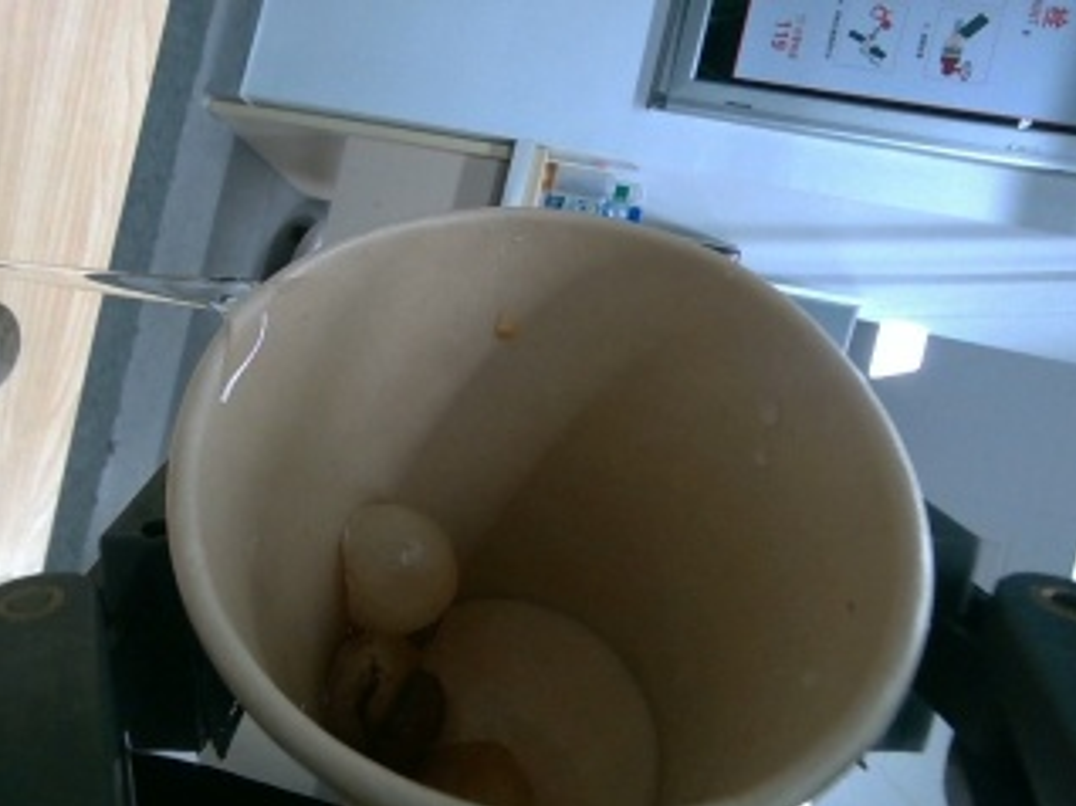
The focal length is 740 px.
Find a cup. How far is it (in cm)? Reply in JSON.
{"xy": [553, 509], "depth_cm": 12.8}
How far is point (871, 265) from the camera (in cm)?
167.1
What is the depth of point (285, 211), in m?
2.043
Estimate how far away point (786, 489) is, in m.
0.086
